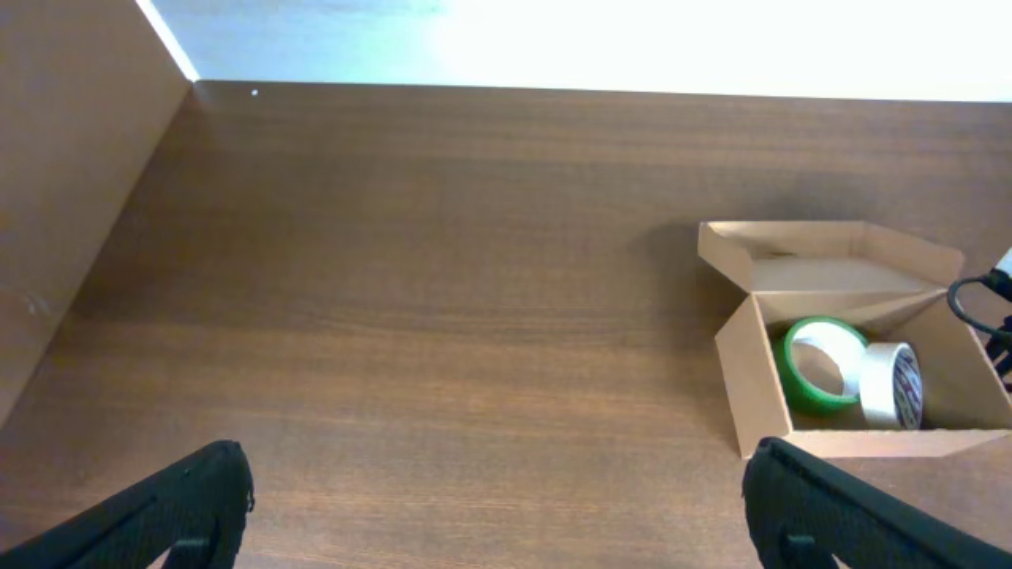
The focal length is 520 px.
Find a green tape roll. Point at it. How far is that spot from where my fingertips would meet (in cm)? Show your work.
Where the fingertips would meet: at (503, 467), depth ≈ 9.5 cm
Green tape roll: at (824, 332), depth ≈ 52.2 cm
Forward = object depth − fingertip depth = 52.2 − 9.5 = 42.7 cm
Right of the fingertips ≈ 32.4 cm
Down from the fingertips ≈ 1.4 cm
Straight-line distance = √(forward² + right² + down²) = √(42.7² + 32.4² + 1.4²) = 53.6 cm
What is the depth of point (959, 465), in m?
0.50
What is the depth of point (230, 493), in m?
0.09
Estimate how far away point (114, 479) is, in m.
0.50
